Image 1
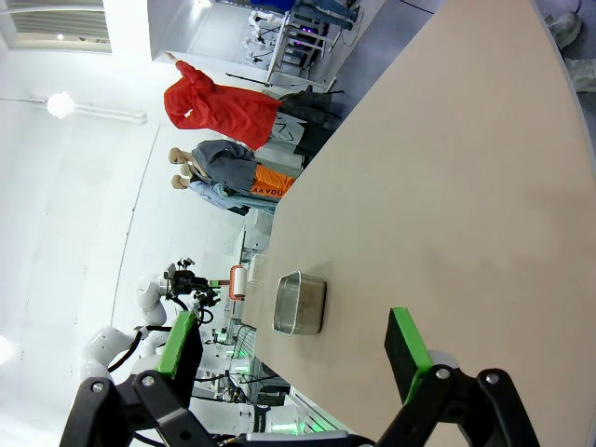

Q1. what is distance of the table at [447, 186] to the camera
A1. 13.6in

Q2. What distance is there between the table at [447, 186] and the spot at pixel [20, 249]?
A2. 202.6in

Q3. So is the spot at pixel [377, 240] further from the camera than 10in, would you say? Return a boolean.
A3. True

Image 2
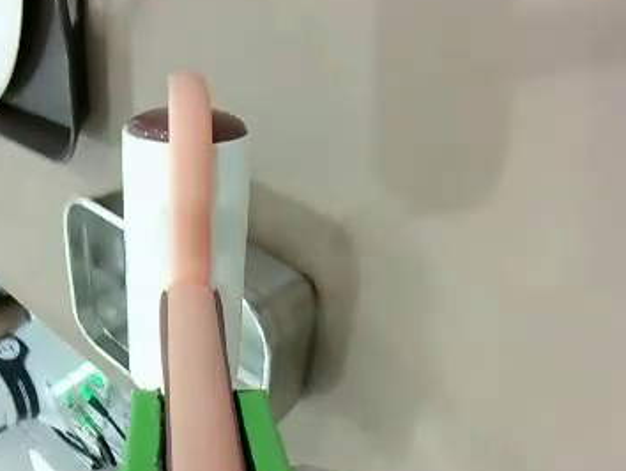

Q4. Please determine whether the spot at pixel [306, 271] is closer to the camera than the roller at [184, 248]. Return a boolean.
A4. False

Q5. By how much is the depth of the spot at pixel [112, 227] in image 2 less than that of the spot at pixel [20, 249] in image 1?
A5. 121.4in

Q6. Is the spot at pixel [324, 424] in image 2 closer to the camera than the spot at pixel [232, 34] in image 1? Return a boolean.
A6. True

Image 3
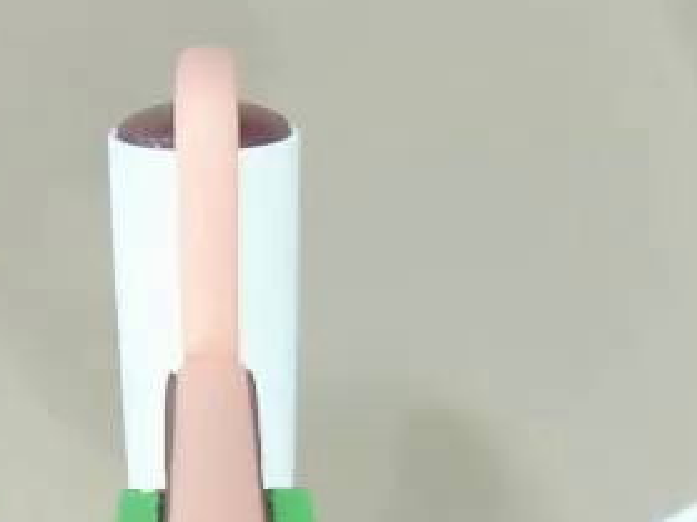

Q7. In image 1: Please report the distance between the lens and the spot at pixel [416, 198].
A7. 15.8in

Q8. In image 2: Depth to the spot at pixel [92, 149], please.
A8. 17.9in

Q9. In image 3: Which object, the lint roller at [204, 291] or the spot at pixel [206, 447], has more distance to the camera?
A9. The lint roller at [204, 291]

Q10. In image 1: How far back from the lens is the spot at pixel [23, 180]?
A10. 143.8in

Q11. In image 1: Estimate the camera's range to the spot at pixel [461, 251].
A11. 12.0in

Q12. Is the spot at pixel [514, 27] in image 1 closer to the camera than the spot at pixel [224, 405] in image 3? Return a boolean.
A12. False

